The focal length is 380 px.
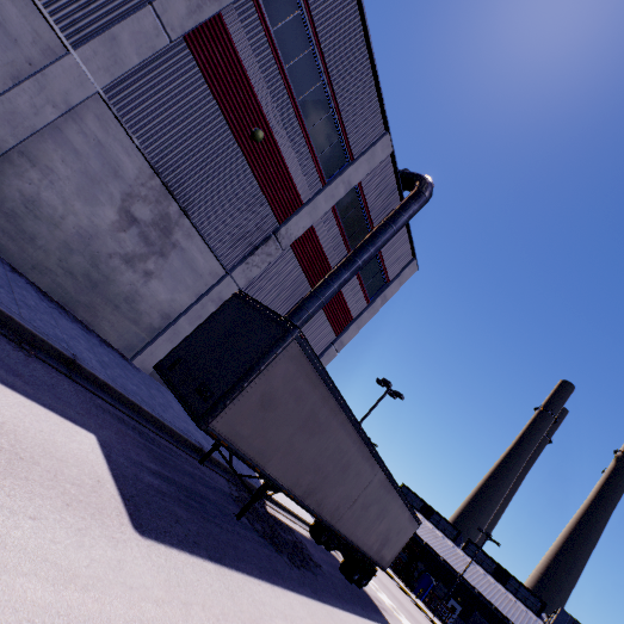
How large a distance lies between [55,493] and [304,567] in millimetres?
9393

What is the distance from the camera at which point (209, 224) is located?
550 inches

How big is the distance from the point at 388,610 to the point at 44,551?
20.2 metres

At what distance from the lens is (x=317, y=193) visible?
1658 cm

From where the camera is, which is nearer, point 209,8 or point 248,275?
point 209,8

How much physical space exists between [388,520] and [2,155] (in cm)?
1765

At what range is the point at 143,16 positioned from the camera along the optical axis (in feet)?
33.6

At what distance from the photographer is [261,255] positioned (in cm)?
1581

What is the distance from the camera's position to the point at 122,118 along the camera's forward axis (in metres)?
10.9

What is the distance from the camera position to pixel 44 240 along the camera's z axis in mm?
10786

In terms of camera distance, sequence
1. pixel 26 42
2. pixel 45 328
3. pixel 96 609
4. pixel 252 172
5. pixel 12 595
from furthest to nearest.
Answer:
pixel 252 172 > pixel 26 42 > pixel 45 328 > pixel 96 609 > pixel 12 595

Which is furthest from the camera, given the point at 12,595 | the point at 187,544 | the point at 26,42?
the point at 26,42

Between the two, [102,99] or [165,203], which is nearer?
[102,99]

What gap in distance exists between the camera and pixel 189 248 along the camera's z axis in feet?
45.3

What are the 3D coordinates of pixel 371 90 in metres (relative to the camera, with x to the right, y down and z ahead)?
(2.51, -9.43, 16.54)

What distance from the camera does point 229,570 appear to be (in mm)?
6451

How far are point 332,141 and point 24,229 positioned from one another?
38.5 feet

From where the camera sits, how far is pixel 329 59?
14.7 meters

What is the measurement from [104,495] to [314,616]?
600 cm

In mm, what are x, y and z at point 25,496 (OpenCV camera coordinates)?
(-2908, 1877, 3743)

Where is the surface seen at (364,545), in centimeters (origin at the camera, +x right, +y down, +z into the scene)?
(205, 924, 1494)

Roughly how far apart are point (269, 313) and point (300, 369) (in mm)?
1470
